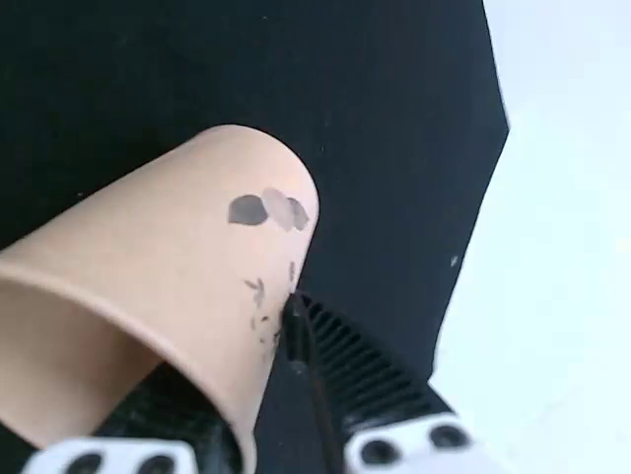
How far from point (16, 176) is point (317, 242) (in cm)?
14.4

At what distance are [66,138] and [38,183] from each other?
1.5cm

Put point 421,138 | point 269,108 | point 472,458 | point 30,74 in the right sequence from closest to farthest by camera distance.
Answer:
point 472,458 → point 30,74 → point 269,108 → point 421,138

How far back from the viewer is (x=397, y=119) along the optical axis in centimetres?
27.7

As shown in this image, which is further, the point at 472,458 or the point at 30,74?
the point at 30,74

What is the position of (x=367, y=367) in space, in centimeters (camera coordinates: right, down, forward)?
(1.2, 3.0, 9.7)

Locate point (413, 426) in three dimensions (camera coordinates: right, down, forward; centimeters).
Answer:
(1.9, 3.5, 8.1)

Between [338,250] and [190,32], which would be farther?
[338,250]

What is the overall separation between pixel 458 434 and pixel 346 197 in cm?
17.9

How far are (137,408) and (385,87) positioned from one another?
0.728ft

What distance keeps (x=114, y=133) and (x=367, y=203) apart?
0.523 ft

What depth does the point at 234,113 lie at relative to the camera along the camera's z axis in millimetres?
179

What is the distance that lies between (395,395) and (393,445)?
0.013 metres

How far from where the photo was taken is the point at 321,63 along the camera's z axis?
0.213 metres

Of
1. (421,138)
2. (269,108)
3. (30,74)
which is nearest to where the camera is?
(30,74)

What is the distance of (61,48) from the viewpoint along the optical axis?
128mm

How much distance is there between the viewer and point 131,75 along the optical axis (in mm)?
145

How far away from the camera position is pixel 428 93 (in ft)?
0.991

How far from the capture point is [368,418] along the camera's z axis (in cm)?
8.5

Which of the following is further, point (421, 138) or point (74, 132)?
point (421, 138)

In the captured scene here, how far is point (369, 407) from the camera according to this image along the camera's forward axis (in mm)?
88

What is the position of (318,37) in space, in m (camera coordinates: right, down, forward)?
(0.004, -0.089, 0.207)

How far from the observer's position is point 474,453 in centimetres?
7.6
